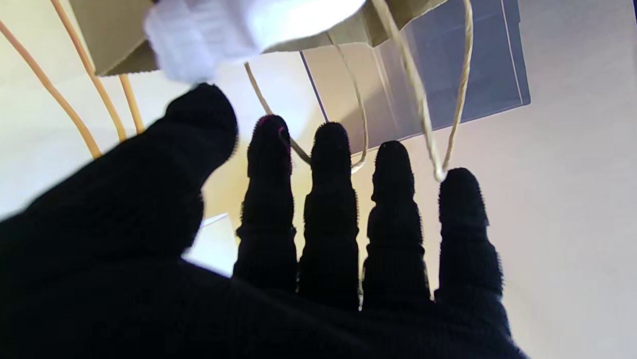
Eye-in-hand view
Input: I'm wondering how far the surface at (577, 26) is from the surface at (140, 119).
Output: Straight line: 73.6 cm.
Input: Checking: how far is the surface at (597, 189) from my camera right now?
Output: Depth: 48.9 cm.
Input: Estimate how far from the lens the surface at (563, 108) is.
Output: Roughly 46.7 cm from the viewpoint.
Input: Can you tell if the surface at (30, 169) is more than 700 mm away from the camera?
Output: no
